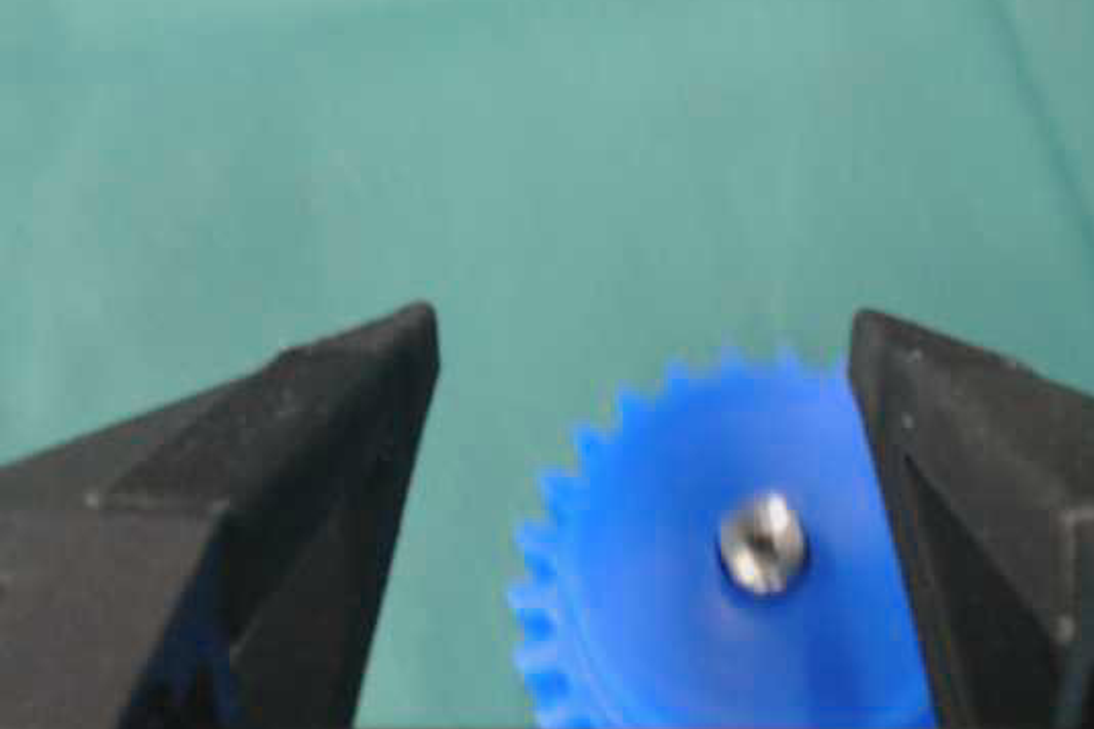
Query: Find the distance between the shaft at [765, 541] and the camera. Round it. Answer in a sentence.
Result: The depth is 7 inches.
